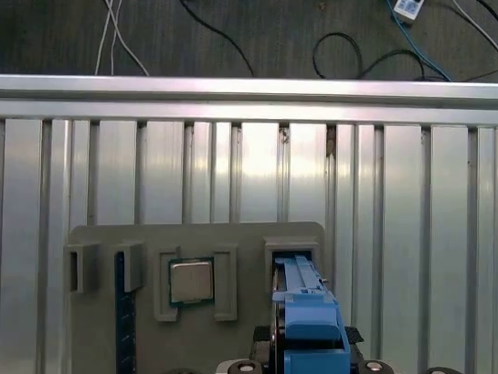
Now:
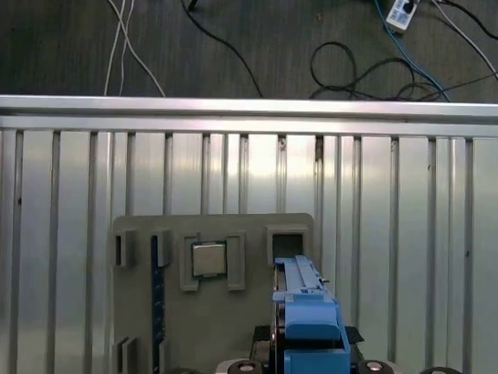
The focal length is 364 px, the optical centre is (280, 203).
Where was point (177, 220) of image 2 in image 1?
[152, 232]
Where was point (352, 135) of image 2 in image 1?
[372, 124]
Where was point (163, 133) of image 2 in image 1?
[134, 121]
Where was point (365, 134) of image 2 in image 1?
[388, 123]
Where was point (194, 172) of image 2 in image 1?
[173, 171]
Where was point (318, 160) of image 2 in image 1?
[329, 155]
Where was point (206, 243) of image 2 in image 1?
[187, 261]
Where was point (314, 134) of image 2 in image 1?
[325, 123]
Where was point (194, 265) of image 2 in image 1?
[172, 289]
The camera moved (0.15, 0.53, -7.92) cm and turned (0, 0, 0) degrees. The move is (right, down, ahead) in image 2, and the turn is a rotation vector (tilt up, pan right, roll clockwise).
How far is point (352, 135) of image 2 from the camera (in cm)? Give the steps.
Match in image 1: (372, 124)
Lens distortion: small
With the camera's turn undone = (372, 124) rotated by (0, 0, 0) degrees = (372, 124)
Parallax in x = 372 − 352 = 20 px
Pixels from centre = 372 − 280 = 92 px
Depth = (focal length × move right − pixels from centre × move ahead) / parallax = (364 × 0.15 − 92 × (-7.92)) / 20 = (54.6 − (-728.64)) / 20 = 783.24 / 20 = 39.2 cm
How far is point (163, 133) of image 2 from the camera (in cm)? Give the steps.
Match in image 1: (134, 121)
Lens distortion: small
With the camera's turn undone = (134, 121) rotated by (0, 0, 0) degrees = (134, 121)
Parallax in x = 134 − 163 = -29 px
Pixels from centre = 134 − 280 = -146 px
Depth = (focal length × move right − pixels from centre × move ahead) / parallax = (364 × 0.15 − (-146) × (-7.92)) / (-29) = (54.6 − 1156.32) / (-29) = -1101.72 / (-29) = 38.0 cm
